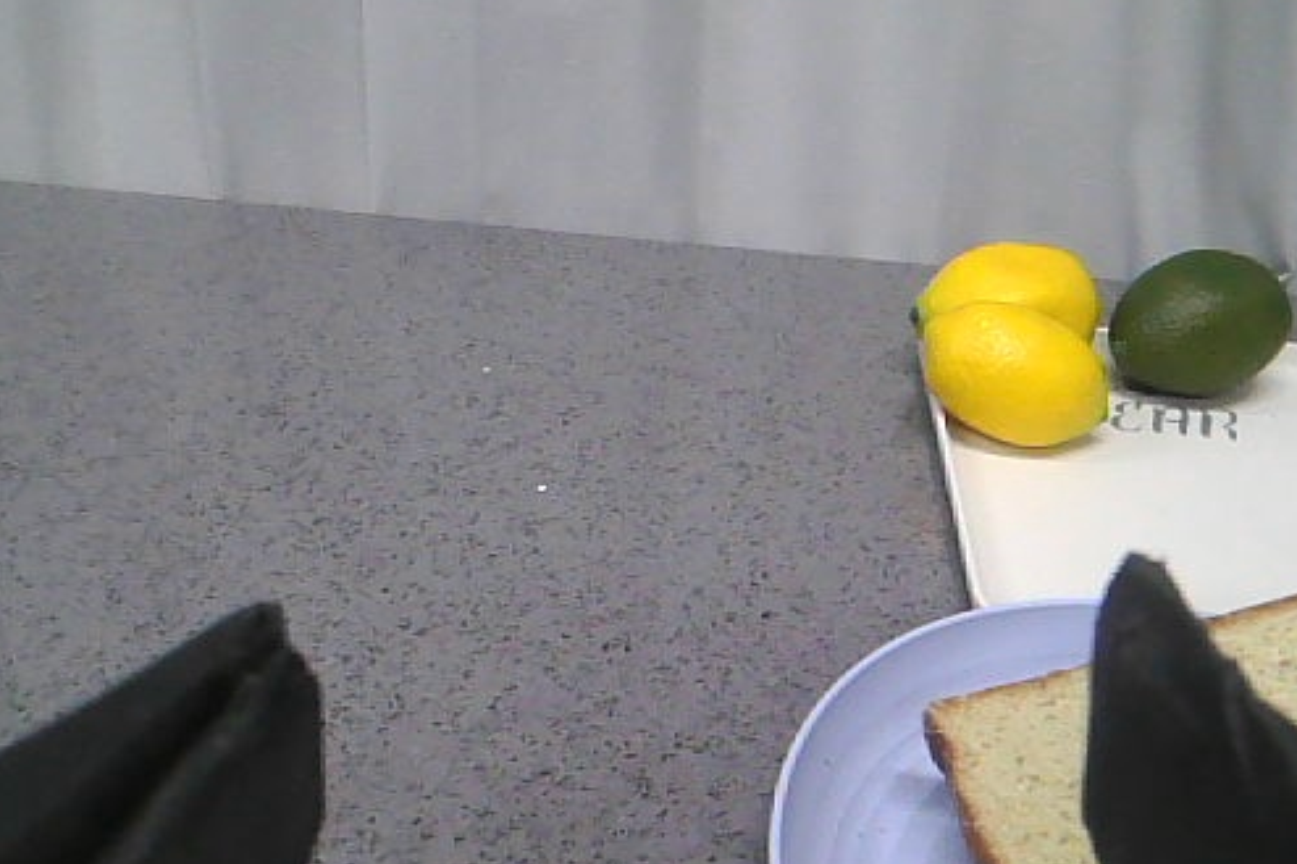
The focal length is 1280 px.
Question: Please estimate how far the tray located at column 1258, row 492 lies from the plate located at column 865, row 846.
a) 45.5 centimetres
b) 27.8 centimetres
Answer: b)

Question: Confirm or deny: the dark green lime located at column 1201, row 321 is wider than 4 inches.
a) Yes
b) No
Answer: b)

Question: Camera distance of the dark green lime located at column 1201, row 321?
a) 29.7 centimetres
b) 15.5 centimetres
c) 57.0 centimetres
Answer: c)

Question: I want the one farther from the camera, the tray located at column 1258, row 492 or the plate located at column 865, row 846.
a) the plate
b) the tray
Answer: b)

